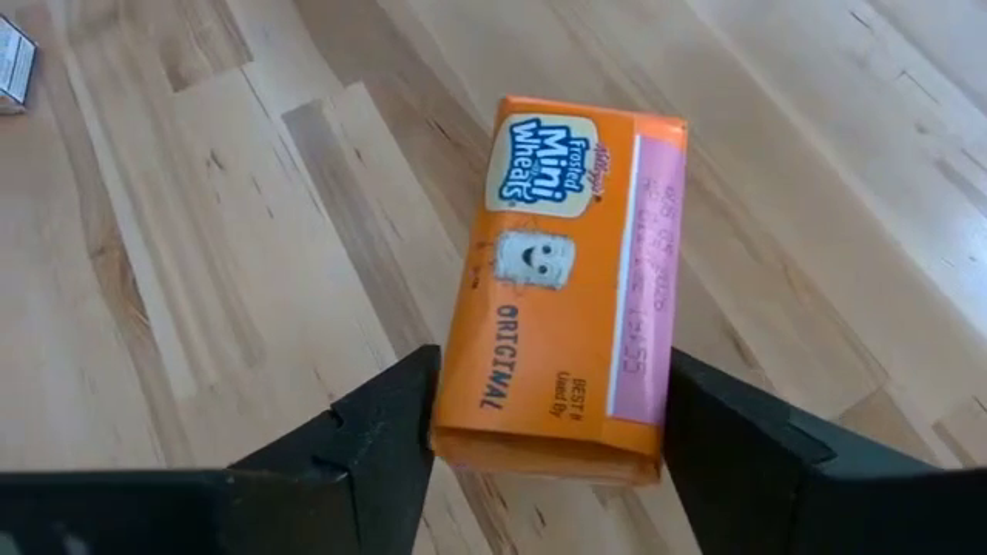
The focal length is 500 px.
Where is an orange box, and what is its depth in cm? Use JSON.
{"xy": [552, 387], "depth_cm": 8.2}
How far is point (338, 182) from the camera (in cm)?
23.9
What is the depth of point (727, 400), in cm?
7.6
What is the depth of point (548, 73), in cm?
26.0
